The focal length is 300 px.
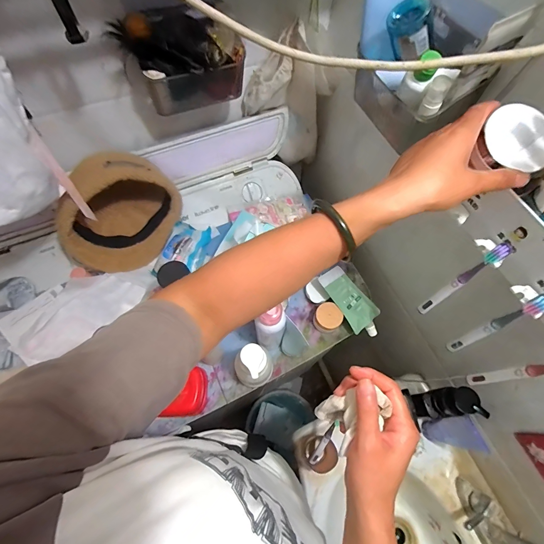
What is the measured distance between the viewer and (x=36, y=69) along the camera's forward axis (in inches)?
18.53

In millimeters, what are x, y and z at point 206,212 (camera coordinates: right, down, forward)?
(-163, -147, 754)

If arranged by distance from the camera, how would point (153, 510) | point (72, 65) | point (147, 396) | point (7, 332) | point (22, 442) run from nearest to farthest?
1. point (22, 442)
2. point (153, 510)
3. point (147, 396)
4. point (72, 65)
5. point (7, 332)

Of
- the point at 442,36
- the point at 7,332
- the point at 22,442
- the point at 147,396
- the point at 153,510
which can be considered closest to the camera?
the point at 22,442

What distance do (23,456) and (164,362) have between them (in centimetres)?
10.2

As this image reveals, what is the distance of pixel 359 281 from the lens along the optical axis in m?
0.692

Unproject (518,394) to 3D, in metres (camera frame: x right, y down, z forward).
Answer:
(0.391, 0.196, 0.484)

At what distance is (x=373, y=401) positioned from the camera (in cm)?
28.8

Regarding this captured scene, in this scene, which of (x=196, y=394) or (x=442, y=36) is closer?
(x=442, y=36)

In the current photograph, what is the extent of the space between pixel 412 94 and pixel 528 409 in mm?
499

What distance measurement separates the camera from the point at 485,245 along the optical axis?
13.93 inches

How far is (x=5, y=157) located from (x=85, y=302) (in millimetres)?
289

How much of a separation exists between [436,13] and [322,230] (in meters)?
0.350

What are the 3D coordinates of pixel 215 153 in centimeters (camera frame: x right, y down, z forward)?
(-13.3, -27.9, 71.8)

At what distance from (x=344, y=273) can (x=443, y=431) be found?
377mm

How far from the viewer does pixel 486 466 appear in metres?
0.617

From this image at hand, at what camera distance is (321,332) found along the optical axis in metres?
0.642

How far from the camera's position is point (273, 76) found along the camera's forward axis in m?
0.587

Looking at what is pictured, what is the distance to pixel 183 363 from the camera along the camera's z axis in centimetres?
28.2

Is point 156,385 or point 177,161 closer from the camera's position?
point 156,385

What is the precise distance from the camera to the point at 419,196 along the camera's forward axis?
0.882 ft

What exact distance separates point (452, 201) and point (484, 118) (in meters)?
0.092

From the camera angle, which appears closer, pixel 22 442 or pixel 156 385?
pixel 22 442
